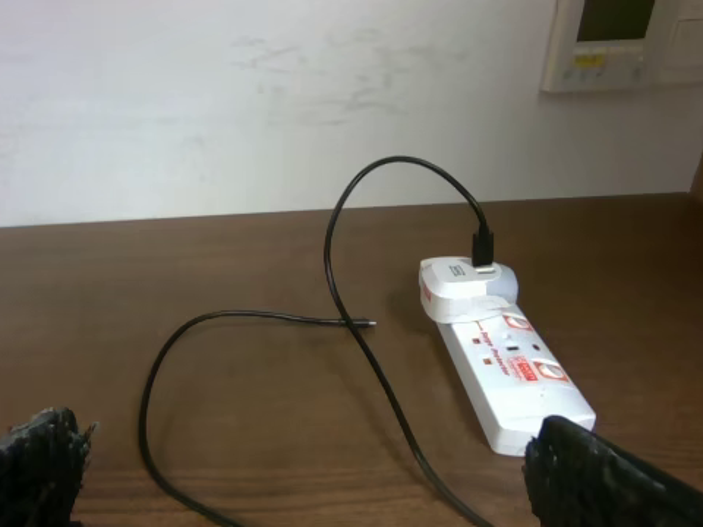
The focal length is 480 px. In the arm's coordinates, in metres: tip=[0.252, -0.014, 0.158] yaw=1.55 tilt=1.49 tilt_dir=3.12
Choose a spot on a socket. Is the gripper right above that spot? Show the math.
Socket: pixel (504, 359)
Going straight down, the gripper lands: below the picture
Gap right in the picture ~ 0.126 m
Gap up in the picture ~ 0.187 m
Picture right, in the arm's axes = (cos(yaw), sin(yaw)) = (cos(1.55), sin(1.55)) = (0.021, 1.000)
Picture up, in the arm's axes = (-sin(yaw), cos(yaw)) = (-1.000, 0.021)
Move = gap right * picture right + gap up * picture up = 0.126 * (0.021, 1.000) + 0.187 * (-1.000, 0.021) = (-0.184, 0.130) m
Goal = tip + move = (0.252, -0.014) + (-0.184, 0.130) = (0.068, 0.116) m
Length of the move = sqrt((-0.184)**2 + 0.130**2) = 0.225 m
Lined up (within 0.02 m)? 0.225 >= 0.02, so no
